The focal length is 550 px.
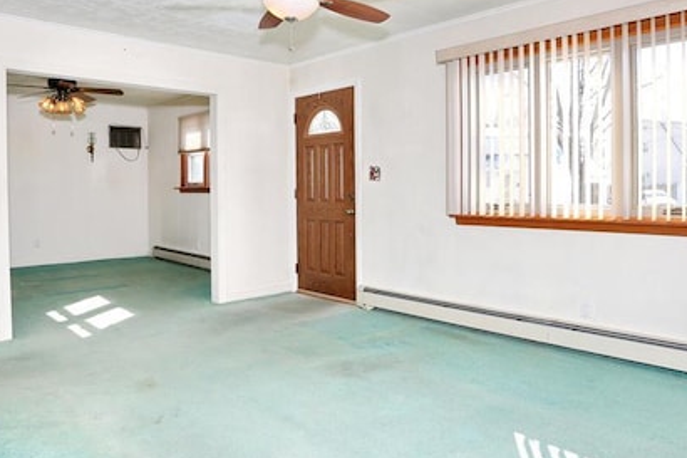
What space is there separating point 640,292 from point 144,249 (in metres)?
8.16

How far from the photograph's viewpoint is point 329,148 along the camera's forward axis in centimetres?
594

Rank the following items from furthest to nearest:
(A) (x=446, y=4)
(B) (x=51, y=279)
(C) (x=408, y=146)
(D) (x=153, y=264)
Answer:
(D) (x=153, y=264) → (B) (x=51, y=279) → (C) (x=408, y=146) → (A) (x=446, y=4)

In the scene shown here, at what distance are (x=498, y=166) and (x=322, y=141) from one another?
7.48 ft

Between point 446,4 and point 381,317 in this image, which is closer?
point 446,4

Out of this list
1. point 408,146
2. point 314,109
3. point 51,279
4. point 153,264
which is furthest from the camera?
point 153,264

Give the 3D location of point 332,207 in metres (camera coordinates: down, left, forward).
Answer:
(-0.25, 0.11, 5.97)

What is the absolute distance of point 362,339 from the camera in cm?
446

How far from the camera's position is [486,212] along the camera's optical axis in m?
4.49

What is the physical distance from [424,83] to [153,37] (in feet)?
8.47

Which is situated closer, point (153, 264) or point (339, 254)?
point (339, 254)

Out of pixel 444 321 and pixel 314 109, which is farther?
pixel 314 109

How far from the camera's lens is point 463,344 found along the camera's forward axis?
423 centimetres

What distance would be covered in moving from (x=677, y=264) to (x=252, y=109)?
14.5ft

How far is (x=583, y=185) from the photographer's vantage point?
381 centimetres

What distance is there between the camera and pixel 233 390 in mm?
3443

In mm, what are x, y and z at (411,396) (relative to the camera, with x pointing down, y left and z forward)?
(968, -403, 3242)

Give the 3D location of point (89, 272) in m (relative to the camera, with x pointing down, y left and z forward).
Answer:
(0.59, 3.52, 7.95)

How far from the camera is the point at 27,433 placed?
115 inches

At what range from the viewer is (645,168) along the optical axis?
3.47 meters

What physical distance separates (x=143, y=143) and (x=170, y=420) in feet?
24.4

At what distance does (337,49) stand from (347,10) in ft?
7.98

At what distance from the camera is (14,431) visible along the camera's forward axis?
295 centimetres
